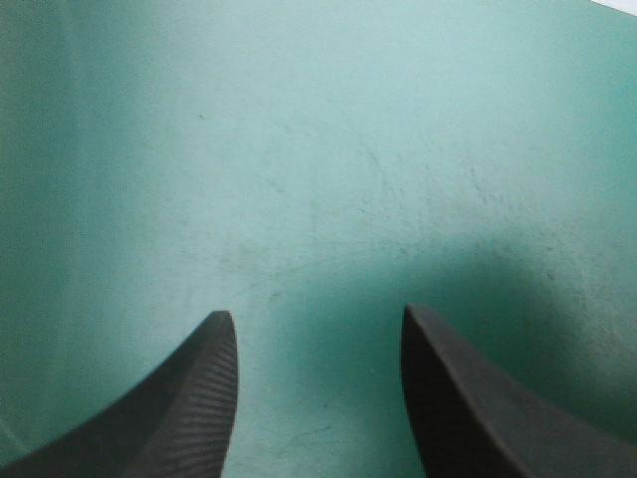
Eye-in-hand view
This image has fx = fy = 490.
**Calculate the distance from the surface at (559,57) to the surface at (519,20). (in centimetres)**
6.0cm

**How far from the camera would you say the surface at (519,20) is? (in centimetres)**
53.7cm

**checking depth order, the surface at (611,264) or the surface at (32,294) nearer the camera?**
the surface at (32,294)

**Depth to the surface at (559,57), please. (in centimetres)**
54.1cm

